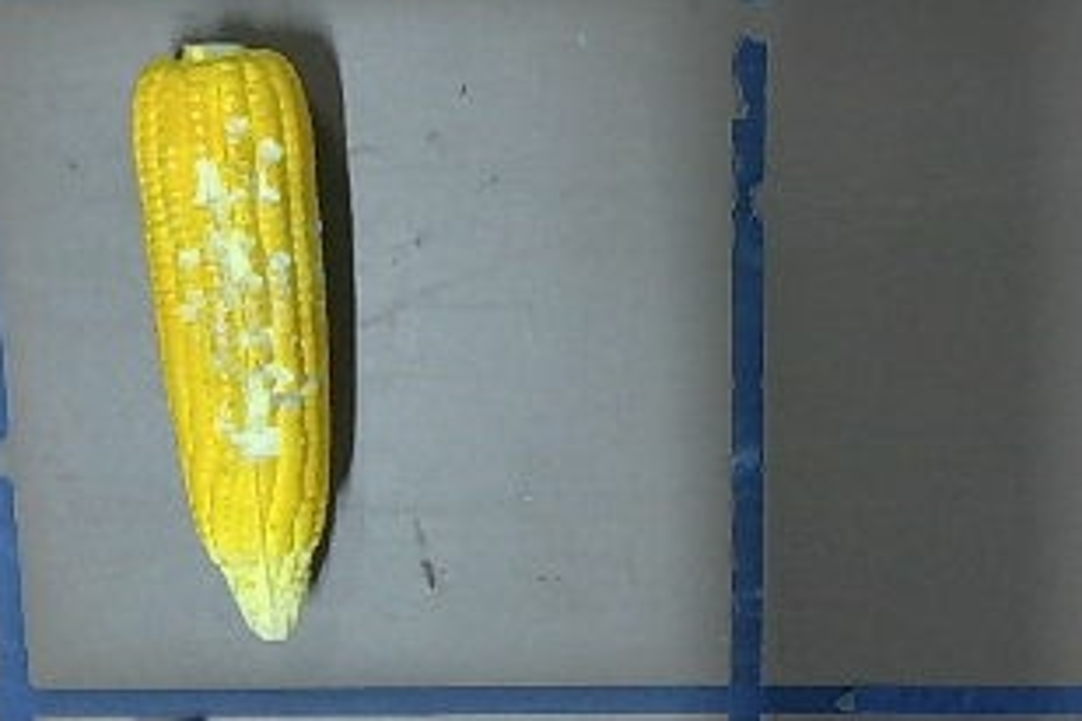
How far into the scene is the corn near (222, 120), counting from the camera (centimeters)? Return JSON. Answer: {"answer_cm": 44.5}
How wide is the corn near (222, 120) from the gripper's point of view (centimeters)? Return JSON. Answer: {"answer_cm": 4.7}
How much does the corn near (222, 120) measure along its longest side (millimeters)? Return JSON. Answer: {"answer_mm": 181}
